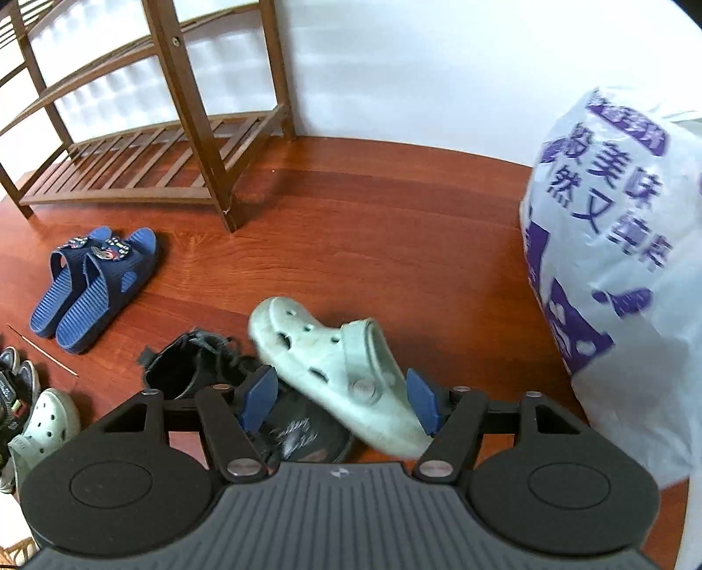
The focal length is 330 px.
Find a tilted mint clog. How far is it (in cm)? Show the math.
Pixel: (333, 373)
Edge pixels: (320, 405), (379, 328)
Size in pixels = sqrt((379 - 320)^2 + (405 - 328)^2) = 97 px
Physical size: about 6.6 cm
Distance = focal length * physical size / size in pixels = 330 * 6.6 / 97 = 22.5 cm
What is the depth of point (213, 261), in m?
0.373
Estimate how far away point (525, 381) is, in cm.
26.8
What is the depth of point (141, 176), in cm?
42.1
